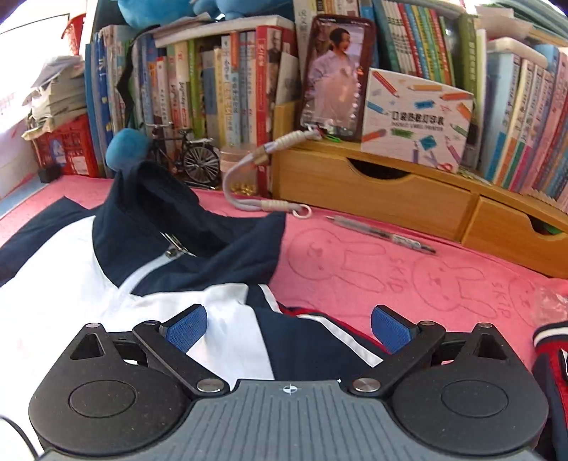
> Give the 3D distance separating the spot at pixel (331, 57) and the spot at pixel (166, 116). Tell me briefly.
Estimated: 26.4 centimetres.
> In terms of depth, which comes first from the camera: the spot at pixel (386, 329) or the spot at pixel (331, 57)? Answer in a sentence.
That's the spot at pixel (386, 329).
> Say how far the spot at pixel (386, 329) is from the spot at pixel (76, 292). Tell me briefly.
About 26.2 centimetres, straight-line.
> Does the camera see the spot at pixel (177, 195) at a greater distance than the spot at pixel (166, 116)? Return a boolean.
false
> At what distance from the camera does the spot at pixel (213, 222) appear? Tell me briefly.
Close to 26.1 centimetres.
